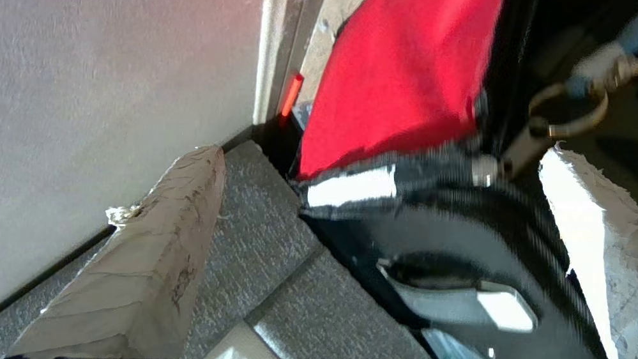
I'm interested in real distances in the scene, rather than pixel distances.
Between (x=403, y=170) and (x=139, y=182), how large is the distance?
0.53 m

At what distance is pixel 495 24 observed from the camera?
166 mm

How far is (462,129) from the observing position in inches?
6.50

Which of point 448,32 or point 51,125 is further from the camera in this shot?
point 51,125

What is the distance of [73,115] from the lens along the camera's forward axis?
35.9cm

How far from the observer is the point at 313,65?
1.938 ft

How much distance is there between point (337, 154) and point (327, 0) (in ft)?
0.74

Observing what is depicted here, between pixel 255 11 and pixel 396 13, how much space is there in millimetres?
196

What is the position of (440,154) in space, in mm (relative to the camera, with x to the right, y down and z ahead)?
(52, -10, 172)

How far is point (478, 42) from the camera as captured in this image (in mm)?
172

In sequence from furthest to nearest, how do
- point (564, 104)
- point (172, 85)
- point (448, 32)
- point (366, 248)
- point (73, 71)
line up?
1. point (172, 85)
2. point (366, 248)
3. point (73, 71)
4. point (448, 32)
5. point (564, 104)

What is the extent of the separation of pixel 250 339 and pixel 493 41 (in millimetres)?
692

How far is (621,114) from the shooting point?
0.518 ft

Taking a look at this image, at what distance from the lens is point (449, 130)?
173 millimetres

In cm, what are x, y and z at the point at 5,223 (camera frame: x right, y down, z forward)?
(-32.5, 4.6, 44.6)

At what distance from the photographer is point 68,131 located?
374mm

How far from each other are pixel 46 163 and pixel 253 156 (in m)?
0.40

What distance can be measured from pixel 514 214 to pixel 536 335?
4.43 inches

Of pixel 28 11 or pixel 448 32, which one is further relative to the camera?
pixel 28 11

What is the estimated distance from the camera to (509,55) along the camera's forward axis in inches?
6.42

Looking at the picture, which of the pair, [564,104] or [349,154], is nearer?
[564,104]

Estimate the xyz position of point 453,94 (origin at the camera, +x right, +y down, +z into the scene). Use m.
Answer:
(0.060, -0.038, 0.179)

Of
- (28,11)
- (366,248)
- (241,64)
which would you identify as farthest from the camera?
(241,64)
